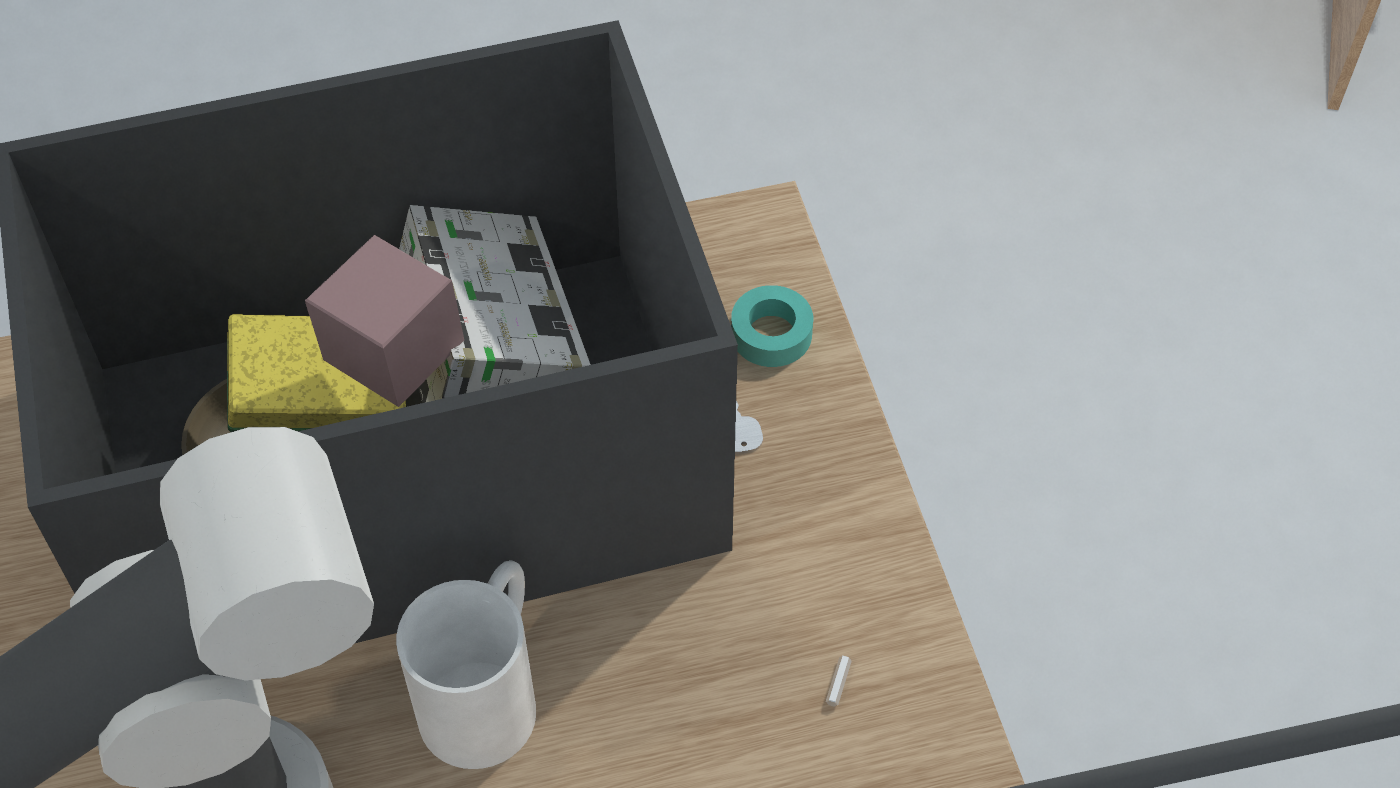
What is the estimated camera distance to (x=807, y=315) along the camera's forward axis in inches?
51.74

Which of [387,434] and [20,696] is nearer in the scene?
[20,696]

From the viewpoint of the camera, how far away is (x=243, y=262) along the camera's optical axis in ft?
4.140

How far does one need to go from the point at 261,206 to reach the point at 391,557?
256 mm

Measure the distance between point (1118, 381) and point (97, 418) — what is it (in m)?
1.336

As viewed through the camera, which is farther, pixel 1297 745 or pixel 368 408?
pixel 368 408

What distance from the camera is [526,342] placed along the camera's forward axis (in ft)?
3.841

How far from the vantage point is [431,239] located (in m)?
1.229

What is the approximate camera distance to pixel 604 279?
1.353 metres

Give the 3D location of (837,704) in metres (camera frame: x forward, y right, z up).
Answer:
(1.163, 0.083, -0.187)

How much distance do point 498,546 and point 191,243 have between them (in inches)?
11.46

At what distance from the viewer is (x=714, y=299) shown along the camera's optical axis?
42.03 inches

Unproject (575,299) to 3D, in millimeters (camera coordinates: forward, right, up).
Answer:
(1342, -87, 66)

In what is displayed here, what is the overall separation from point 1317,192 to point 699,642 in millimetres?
1501

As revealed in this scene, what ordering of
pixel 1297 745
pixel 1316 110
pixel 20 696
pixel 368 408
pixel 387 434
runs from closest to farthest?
pixel 1297 745
pixel 20 696
pixel 387 434
pixel 368 408
pixel 1316 110

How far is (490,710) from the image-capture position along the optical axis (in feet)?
3.570

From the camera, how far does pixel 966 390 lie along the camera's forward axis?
2.239 metres

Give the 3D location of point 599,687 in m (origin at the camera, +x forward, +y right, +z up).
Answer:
(1.174, -0.061, -0.179)

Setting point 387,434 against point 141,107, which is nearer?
point 387,434

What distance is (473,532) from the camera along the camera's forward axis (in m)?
1.127

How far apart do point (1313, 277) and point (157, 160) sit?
1583 mm

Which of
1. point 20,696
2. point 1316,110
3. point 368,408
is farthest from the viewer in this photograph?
point 1316,110

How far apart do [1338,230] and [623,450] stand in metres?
1.540
